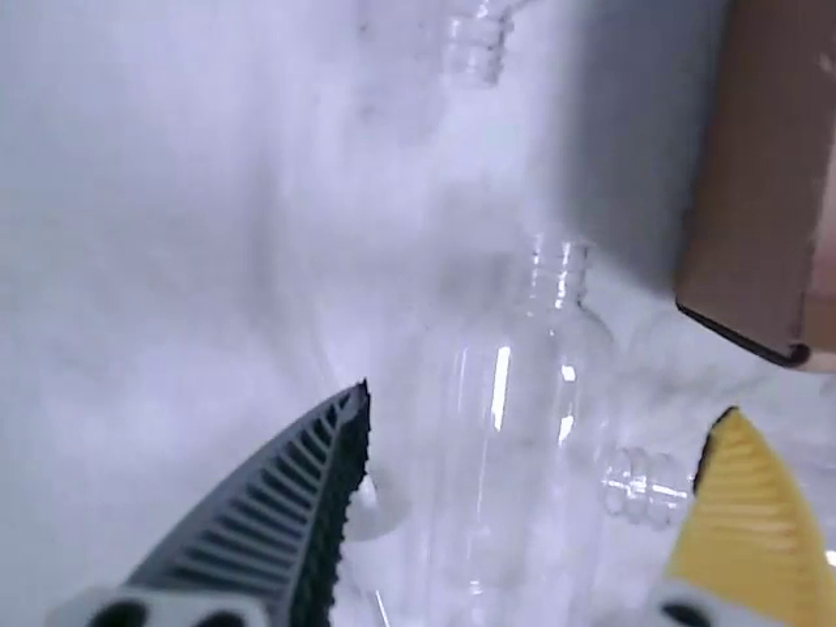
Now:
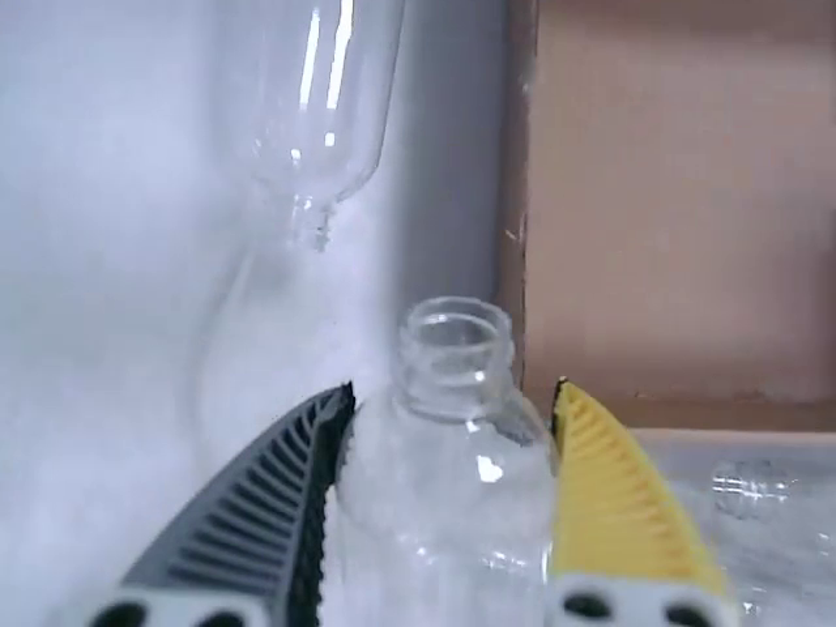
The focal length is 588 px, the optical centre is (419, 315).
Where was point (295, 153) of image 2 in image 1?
out of view
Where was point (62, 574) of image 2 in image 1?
[169, 456]
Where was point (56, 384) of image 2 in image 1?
[149, 241]
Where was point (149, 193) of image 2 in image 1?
out of view
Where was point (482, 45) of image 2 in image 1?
out of view
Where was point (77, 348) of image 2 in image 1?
[171, 196]
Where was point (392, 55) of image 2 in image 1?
out of view
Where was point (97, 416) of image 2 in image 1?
[199, 281]
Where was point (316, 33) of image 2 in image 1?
out of view
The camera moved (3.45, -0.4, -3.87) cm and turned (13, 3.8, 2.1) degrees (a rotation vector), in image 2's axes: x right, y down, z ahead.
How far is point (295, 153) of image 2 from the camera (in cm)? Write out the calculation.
Same point in image 1: out of view, so can't triangulate
Depth ≈ 19.4 cm
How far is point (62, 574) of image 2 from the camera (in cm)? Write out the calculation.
Same point in image 1: (169, 456)
Lens distortion: small
Corrected for the turn = (169, 456) rotated by (-13, -3.8, -2.1) degrees = (105, 627)
Parallax in y = 627 − 574 = 53 px
Pixels from centre = 627 − 315 = 312 px
Depth = (focal length × move down − pixels from centre × move ahead) ÷ parallax = (588 × (-0.4) − 312 × (-3.87)) ÷ 53 = (-235.2 − (-1207.44)) ÷ 53 = 972.24 ÷ 53 = 18.3 cm
